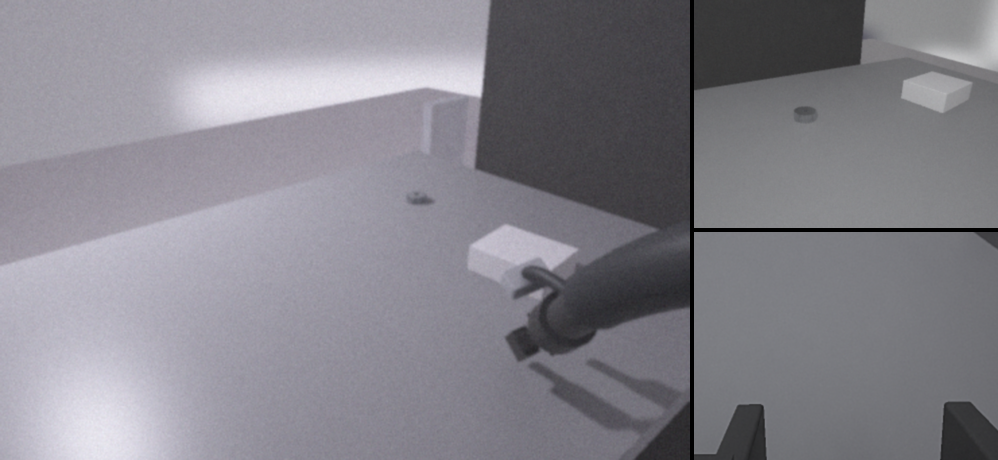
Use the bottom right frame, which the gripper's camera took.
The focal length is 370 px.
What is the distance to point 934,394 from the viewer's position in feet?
0.456

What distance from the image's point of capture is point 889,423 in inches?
5.06

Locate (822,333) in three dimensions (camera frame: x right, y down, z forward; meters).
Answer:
(-0.009, -0.004, 0.131)

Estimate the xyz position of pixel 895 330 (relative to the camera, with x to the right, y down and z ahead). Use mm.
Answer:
(19, -6, 143)

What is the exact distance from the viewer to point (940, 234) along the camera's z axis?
169mm

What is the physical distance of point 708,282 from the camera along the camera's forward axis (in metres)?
0.122

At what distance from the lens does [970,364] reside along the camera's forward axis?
0.150 m

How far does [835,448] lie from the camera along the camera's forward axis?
11.9cm

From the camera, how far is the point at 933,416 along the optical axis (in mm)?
136

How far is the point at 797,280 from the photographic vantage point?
0.135 m

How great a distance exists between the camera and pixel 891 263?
0.153 metres
